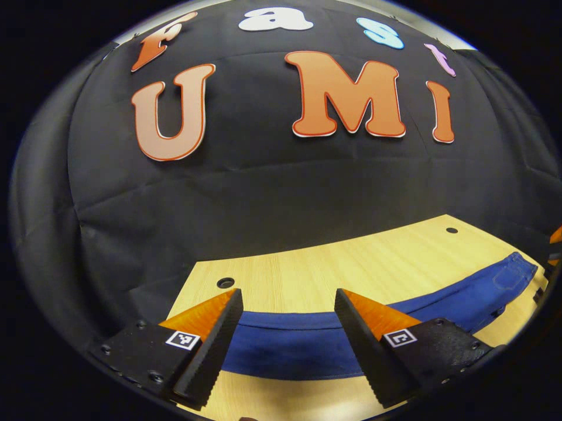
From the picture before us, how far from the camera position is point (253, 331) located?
0.328m

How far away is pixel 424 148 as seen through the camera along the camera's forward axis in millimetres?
476

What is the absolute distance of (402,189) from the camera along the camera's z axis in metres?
0.558

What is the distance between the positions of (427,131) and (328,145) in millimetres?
384

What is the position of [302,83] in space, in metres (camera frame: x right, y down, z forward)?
(0.054, -0.381, 0.384)

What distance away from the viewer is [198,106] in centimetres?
38.7

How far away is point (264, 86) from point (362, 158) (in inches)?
14.34

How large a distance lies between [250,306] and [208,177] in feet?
1.340

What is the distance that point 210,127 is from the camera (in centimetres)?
42.3

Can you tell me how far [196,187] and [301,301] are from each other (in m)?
0.450

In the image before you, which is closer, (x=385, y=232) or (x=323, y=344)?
(x=323, y=344)

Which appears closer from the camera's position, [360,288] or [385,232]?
[360,288]

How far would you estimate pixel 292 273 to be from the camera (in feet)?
1.746

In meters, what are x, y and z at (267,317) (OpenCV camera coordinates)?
(-0.033, 0.283, 0.371)

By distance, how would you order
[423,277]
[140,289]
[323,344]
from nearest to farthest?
[323,344] → [423,277] → [140,289]

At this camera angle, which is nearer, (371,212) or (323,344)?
(323,344)

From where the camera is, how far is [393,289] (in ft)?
1.227

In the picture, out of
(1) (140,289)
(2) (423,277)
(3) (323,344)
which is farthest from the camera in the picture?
(1) (140,289)

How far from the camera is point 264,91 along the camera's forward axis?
0.393m

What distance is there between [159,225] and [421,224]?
0.995 m

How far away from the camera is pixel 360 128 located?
1.491 feet

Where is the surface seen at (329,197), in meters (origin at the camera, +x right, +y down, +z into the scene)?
(0.148, -0.046, 0.561)

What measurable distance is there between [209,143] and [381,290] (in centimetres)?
62.3
